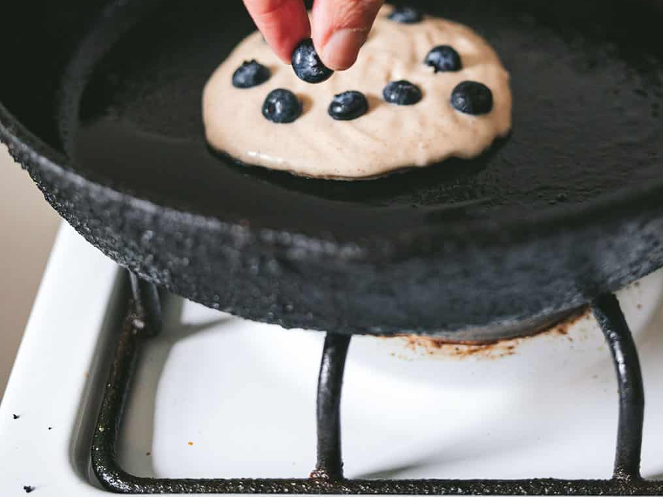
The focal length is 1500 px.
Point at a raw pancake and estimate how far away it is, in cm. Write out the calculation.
Position in the image: (382, 117)
Opposite edges: (206, 127), (509, 88)
Size in the image = √((509 − 206)² + (127 − 88)²) = 305 px
Actual size ≈ 10.0 cm
Distance from the camera = focal length × actual size / size in the image = 1500 × 10.0 / 305 = 49.2 cm
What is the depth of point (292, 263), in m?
0.373
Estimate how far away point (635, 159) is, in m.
0.485
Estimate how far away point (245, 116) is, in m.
0.492
